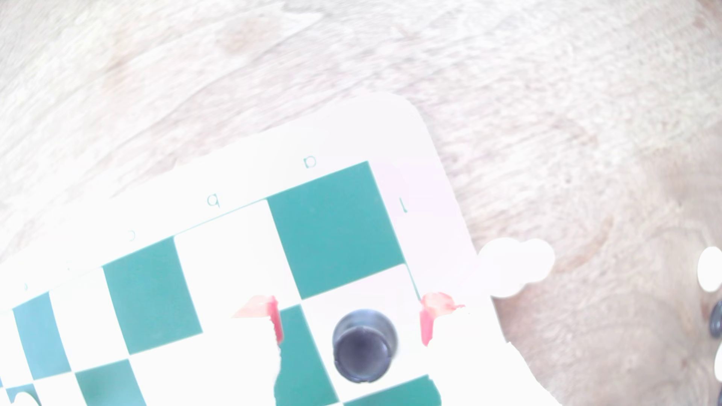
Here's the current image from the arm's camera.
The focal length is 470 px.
| distance from camera to the spot at pixel <46, 303> (inches) | 5.9 |
| the spot at pixel <125, 225> depth (inches) | 6.1 |
| the spot at pixel <566, 175> camera depth (inches) | 6.3 |
| Distance (the spot at pixel <576, 253>, the spot at pixel <46, 303>) (inches) | 8.7 |
